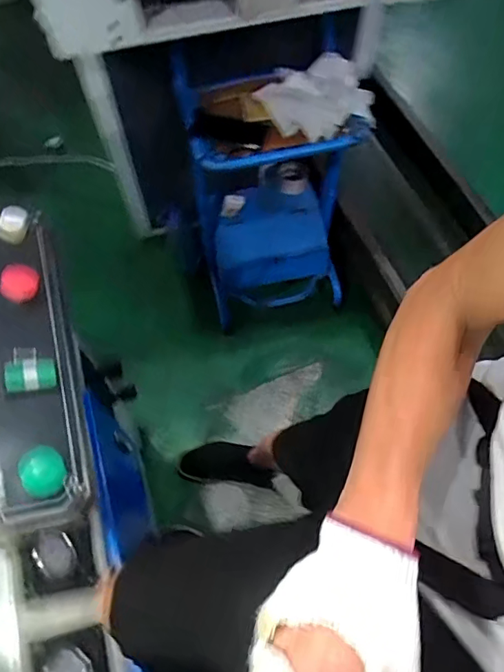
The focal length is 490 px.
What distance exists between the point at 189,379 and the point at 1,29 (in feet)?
4.50

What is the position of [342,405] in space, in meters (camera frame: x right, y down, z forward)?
(0.139, 0.108, 0.748)

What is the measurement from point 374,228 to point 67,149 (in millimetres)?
1240

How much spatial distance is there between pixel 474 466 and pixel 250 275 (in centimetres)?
108.0

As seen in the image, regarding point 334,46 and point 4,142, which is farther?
point 4,142

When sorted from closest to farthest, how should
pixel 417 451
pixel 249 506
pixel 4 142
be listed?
pixel 417 451, pixel 249 506, pixel 4 142

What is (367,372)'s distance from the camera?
148.9cm

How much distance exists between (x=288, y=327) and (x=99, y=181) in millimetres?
1039

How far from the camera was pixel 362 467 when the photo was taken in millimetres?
361

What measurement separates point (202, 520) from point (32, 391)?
0.87m

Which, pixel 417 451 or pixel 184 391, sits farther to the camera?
pixel 184 391

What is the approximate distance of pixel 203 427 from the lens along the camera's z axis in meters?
1.36

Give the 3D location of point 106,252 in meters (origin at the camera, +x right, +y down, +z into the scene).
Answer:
(-0.599, -0.344, 1.999)

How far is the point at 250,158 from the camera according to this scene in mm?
1018

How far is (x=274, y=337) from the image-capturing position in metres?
1.51

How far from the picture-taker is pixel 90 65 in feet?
3.55

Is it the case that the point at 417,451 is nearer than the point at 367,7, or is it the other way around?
the point at 417,451

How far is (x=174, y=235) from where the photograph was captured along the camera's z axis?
1.64 meters

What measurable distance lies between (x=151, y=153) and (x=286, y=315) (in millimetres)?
616

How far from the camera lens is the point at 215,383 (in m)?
1.42

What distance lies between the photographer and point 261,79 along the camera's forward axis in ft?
3.65

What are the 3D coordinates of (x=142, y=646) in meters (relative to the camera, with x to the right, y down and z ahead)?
(-0.112, 0.318, 0.498)

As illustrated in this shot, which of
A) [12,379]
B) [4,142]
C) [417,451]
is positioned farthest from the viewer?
[4,142]
